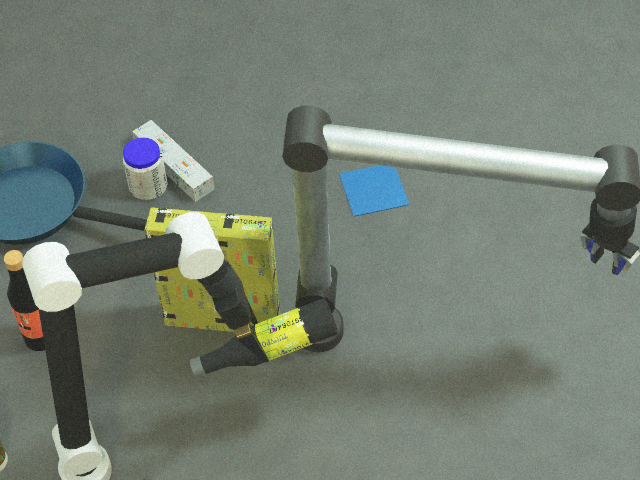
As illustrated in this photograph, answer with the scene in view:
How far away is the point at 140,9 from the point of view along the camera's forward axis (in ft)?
9.155

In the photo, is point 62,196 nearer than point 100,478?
No

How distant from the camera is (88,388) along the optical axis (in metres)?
2.213

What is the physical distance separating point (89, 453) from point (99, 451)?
2.2cm

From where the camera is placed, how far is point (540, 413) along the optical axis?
7.084 feet

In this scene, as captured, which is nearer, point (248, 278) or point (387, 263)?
point (248, 278)

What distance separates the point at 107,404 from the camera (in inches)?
86.33

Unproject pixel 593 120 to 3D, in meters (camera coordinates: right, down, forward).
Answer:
(0.537, -0.235, 2.557)

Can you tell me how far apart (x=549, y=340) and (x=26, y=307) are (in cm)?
88.9

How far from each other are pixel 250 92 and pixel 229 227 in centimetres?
62.5

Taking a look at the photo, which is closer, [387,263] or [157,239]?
[157,239]

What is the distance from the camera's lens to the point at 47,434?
2161 mm

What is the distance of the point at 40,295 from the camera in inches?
66.14

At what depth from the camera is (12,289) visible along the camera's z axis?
7.025ft

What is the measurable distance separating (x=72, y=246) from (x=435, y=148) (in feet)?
2.753

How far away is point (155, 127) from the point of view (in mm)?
2525

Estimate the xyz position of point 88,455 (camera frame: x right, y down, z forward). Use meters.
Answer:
(-0.357, 0.333, 2.012)
